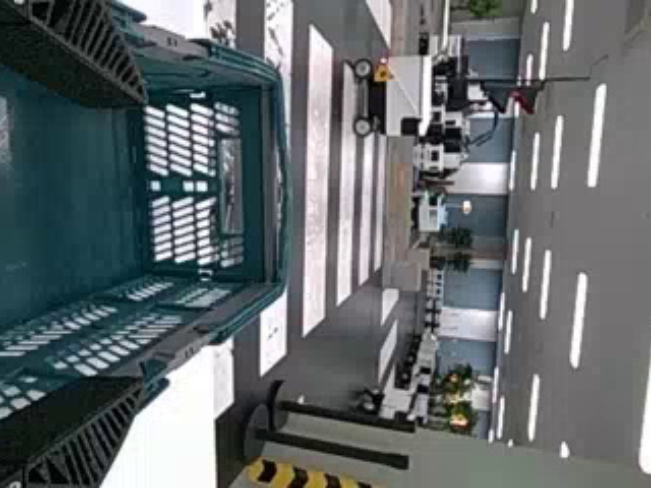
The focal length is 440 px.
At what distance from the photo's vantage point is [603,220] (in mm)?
5216

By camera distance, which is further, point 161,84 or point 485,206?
point 485,206

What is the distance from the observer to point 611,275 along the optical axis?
4.846 m

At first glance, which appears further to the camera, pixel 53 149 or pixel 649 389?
pixel 649 389

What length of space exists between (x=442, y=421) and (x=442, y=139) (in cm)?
574.5

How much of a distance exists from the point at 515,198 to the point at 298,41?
11075 mm

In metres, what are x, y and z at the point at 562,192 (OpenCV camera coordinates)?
(3.904, -0.858, 7.324)

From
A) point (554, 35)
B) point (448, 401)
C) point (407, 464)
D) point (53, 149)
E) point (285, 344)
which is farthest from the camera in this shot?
point (448, 401)

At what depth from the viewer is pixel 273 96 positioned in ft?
1.265

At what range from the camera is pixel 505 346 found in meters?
11.994

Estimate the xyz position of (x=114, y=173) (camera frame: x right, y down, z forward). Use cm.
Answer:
(-20.0, -6.7, 41.3)

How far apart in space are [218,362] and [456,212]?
12528mm

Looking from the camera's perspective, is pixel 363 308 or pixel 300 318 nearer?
pixel 300 318

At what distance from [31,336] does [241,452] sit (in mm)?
2390

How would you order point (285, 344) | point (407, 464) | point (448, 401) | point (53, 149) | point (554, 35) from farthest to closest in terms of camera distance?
point (448, 401) → point (554, 35) → point (285, 344) → point (407, 464) → point (53, 149)

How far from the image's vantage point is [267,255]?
1.350 feet

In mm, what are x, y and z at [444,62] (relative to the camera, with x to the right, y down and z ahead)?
(2185, -3356, 8120)

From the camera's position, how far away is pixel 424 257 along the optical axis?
8211 millimetres

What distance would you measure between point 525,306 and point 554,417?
3421 millimetres

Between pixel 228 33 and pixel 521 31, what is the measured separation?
1322.5 centimetres

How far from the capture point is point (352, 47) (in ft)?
13.722

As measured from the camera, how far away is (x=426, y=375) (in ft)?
32.325

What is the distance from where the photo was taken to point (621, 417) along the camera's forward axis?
168.94 inches
